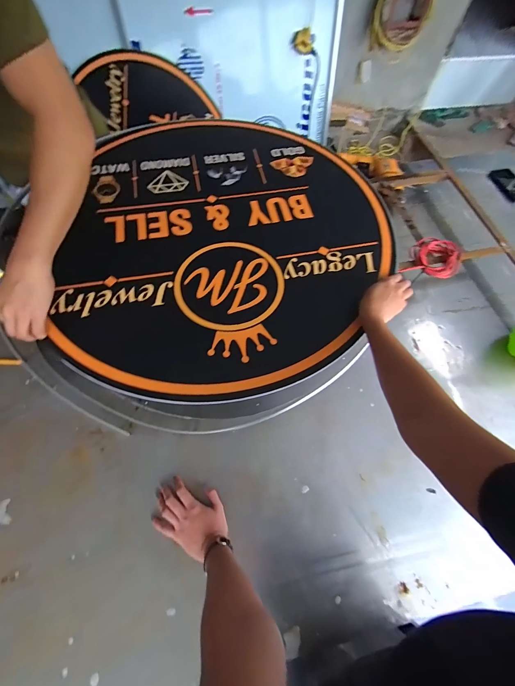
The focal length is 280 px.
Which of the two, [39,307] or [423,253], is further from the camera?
[423,253]

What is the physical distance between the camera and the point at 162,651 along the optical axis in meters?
0.48

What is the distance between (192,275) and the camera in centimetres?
62.3

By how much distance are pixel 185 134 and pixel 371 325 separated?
79.6cm

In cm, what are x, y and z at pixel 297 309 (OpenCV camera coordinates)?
(10.7, -8.9, 74.4)

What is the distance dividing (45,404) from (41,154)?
1.623 feet

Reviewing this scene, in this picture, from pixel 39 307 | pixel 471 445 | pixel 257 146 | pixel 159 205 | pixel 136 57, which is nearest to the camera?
pixel 471 445

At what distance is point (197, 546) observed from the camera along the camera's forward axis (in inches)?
20.19

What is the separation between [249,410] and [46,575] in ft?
1.55

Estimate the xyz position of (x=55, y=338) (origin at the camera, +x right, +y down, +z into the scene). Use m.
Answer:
(-0.391, -0.008, 0.547)

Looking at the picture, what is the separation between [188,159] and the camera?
804 millimetres

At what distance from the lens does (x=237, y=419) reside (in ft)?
2.02

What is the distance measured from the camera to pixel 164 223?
2.280 ft

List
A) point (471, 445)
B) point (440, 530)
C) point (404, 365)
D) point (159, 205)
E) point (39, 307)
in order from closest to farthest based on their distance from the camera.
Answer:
1. point (471, 445)
2. point (404, 365)
3. point (39, 307)
4. point (440, 530)
5. point (159, 205)

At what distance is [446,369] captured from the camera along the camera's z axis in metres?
0.77

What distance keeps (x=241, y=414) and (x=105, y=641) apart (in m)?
0.44

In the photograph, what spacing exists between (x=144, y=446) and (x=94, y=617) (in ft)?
0.94

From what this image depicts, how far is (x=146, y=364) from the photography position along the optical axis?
21.27 inches

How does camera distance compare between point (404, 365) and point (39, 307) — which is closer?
point (404, 365)

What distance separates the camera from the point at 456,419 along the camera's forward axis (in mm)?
338

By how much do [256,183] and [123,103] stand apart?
115.8 centimetres

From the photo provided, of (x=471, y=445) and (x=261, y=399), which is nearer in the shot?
(x=471, y=445)

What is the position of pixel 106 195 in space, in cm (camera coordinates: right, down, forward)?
(-38.9, -38.0, 72.8)
